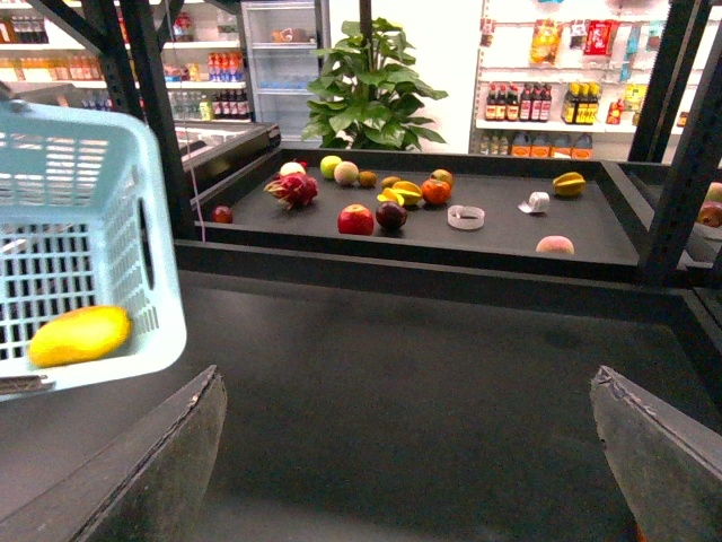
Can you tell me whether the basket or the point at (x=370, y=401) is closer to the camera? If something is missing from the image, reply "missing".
the basket
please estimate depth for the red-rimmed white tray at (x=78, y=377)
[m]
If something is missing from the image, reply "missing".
missing
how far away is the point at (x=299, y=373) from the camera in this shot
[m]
0.737 m
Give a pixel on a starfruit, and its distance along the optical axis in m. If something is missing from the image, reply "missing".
(x=566, y=182), 1.370 m
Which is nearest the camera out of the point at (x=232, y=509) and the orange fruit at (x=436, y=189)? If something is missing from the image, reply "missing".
the point at (x=232, y=509)
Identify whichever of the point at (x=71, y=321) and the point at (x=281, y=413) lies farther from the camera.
the point at (x=281, y=413)
